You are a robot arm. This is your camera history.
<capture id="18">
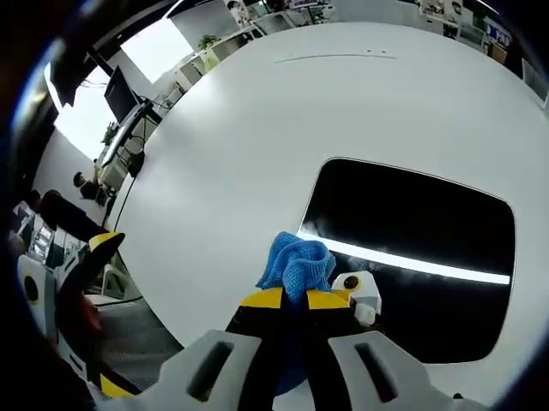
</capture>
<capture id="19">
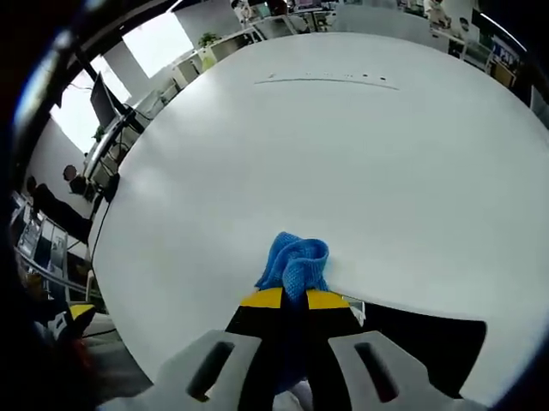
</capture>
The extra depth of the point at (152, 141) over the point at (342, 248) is 23.9 centimetres.
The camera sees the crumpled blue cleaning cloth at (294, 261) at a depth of 10.5 centimetres.
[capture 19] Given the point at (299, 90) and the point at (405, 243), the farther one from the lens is the point at (299, 90).
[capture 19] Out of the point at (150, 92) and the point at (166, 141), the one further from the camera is the point at (150, 92).
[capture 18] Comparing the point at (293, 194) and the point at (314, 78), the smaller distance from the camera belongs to the point at (293, 194).
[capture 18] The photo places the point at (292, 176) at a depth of 18.6 centimetres.
